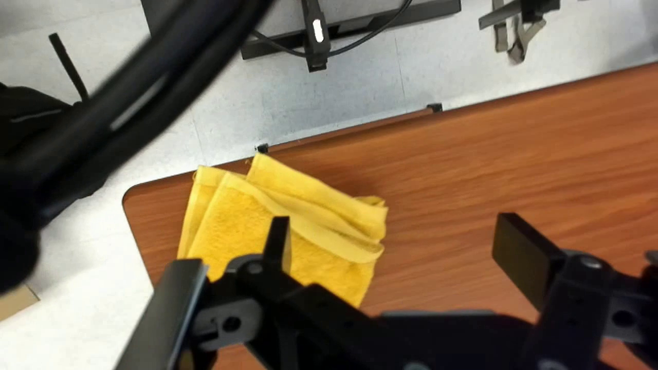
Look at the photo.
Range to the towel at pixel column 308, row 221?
33.1 centimeters.

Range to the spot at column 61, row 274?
108.1 centimeters.

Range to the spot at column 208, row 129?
101.7 centimeters.

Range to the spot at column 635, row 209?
37.4 centimeters.

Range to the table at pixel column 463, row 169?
35.8 centimeters.

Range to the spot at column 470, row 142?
35.2 centimeters.

